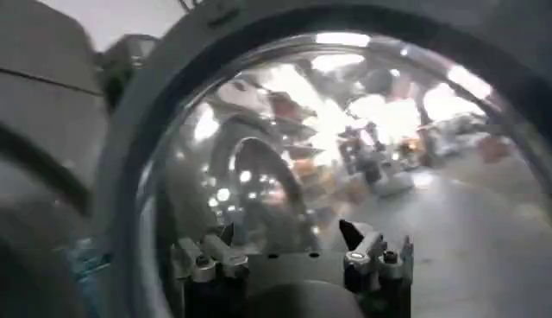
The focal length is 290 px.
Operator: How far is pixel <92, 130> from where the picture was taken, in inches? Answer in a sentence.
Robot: Pixel <92, 130> is at a depth of 17.0 in.
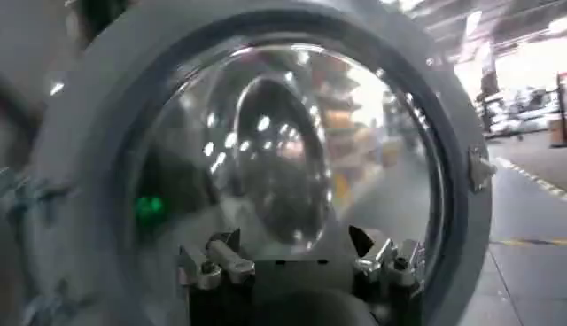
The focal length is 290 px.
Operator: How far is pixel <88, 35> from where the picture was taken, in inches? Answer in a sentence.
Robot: Pixel <88, 35> is at a depth of 16.5 in.
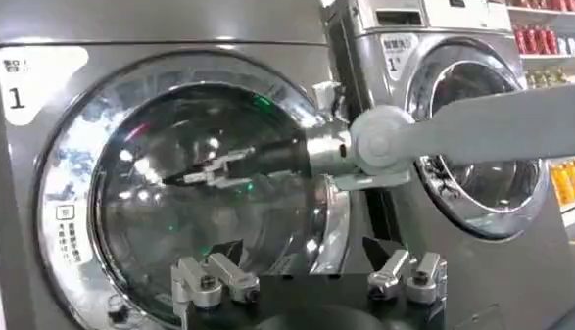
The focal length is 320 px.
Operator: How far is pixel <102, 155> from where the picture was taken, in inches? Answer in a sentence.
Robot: Pixel <102, 155> is at a depth of 20.6 in.
